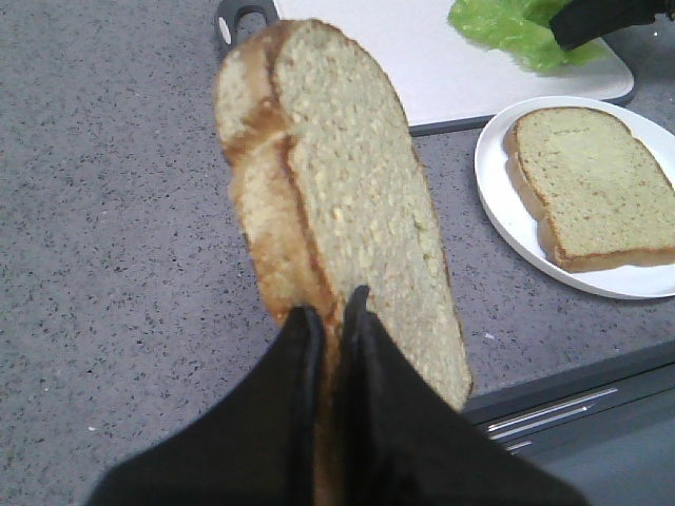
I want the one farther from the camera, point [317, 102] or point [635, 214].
point [635, 214]

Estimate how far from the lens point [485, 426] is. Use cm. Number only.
28.7

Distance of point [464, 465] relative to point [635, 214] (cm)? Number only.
35.1

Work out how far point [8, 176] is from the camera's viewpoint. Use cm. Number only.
35.3

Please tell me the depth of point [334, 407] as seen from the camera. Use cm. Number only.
10.5

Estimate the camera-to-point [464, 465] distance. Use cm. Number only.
6.1

